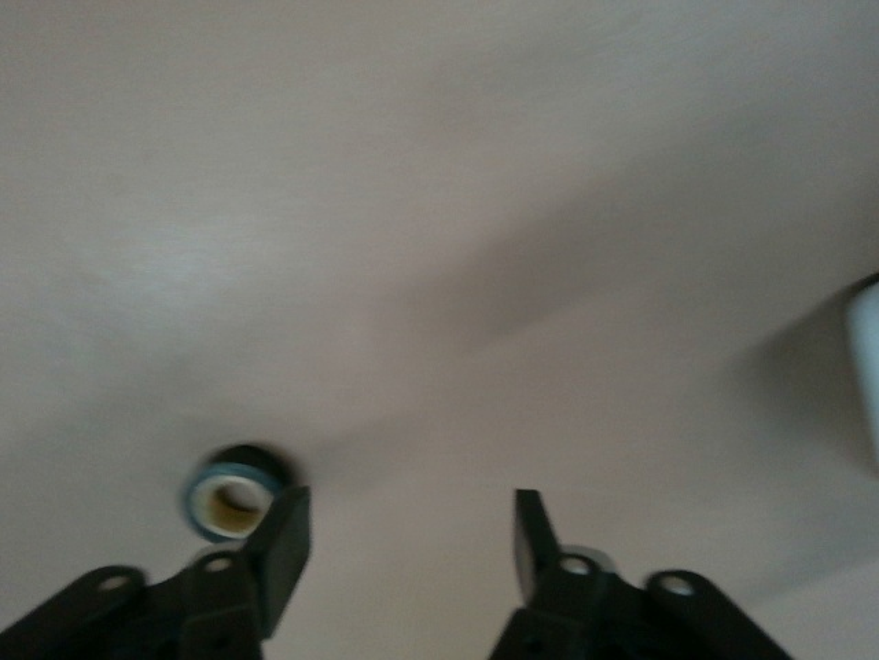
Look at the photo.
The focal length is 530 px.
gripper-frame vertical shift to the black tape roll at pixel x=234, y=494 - 3.4 cm down
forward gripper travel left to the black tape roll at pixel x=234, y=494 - 12.1 cm
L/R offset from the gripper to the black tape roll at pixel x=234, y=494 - 10.4 cm left
